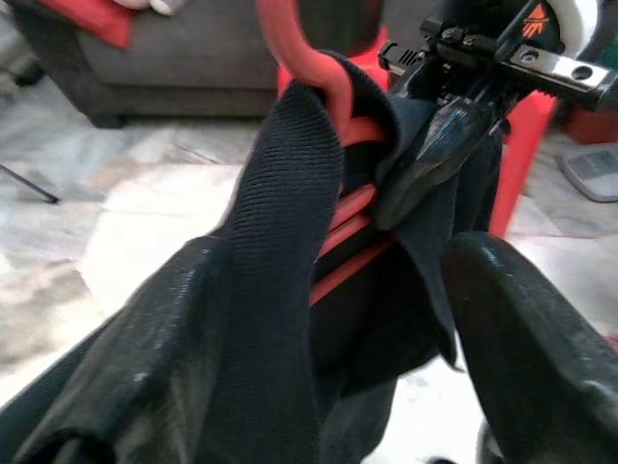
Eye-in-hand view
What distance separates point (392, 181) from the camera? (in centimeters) around 14.7 cm
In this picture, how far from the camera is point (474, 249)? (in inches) around 3.3 in
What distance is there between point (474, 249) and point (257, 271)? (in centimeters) around 5.2 cm
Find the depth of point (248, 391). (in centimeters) around 10.3 cm
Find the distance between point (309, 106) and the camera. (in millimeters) around 100 mm
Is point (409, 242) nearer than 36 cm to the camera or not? yes
